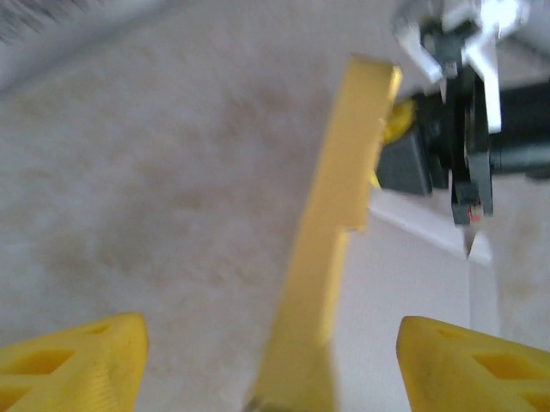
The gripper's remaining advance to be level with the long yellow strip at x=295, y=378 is 1.8 cm.
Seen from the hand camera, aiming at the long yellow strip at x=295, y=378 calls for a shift down.
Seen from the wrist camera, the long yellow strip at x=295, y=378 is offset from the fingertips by 0.9 cm right.
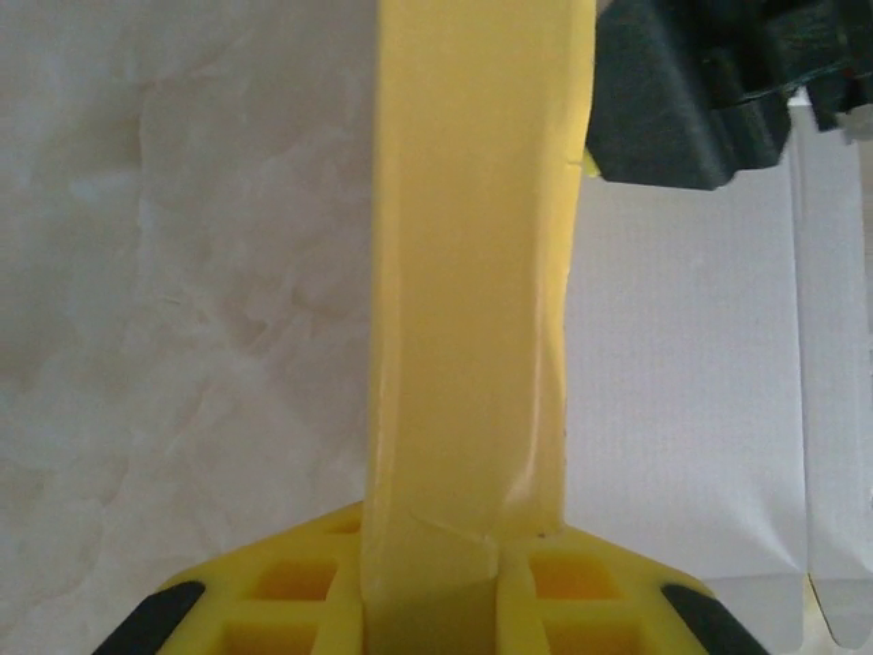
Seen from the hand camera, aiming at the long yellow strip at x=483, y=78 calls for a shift up.
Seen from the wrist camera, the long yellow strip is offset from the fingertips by 0.6 cm right.
